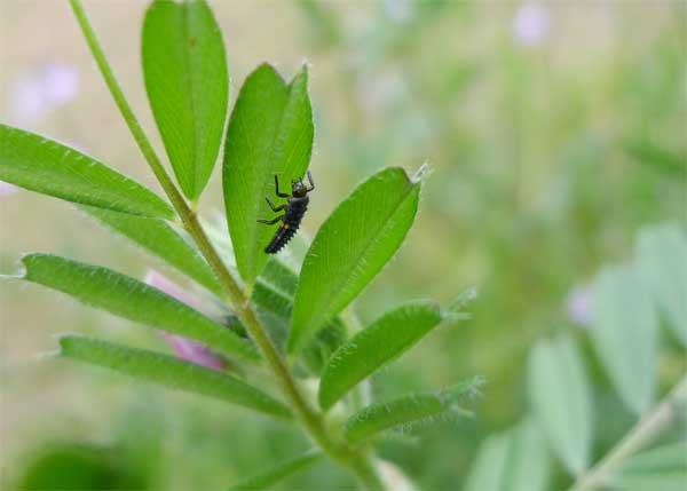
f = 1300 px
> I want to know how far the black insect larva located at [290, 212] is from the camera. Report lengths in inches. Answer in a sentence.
I'd say 3.8 inches.
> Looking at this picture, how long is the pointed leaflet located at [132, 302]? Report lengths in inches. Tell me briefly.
About 0.7 inches, I think.
